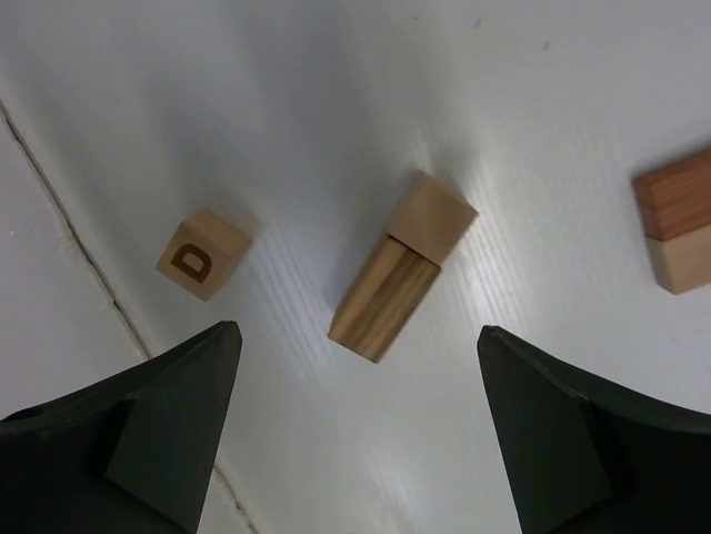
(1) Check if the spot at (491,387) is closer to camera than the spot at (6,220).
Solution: yes
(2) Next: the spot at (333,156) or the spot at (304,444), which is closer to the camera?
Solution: the spot at (333,156)
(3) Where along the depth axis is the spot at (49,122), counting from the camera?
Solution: 219 millimeters
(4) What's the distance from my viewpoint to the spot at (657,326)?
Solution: 234 millimeters
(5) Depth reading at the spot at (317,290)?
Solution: 239 millimeters
